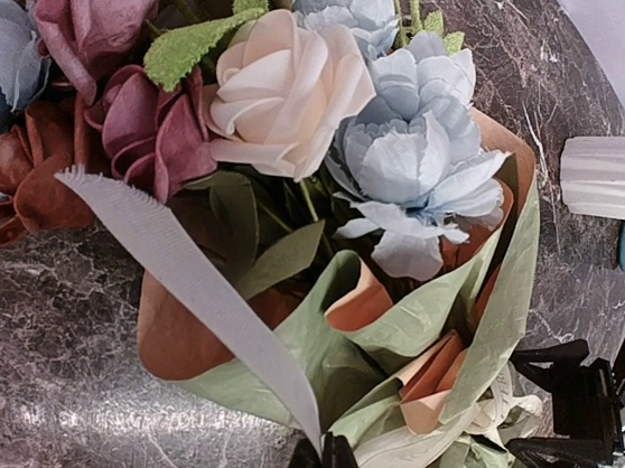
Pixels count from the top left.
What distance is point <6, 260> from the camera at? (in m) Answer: 0.115 m
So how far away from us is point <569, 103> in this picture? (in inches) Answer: 13.1 in
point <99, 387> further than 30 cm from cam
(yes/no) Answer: No
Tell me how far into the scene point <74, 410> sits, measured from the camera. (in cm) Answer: 13.3 cm
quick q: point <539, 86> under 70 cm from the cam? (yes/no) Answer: Yes
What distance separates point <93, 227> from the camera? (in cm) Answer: 13.3 cm
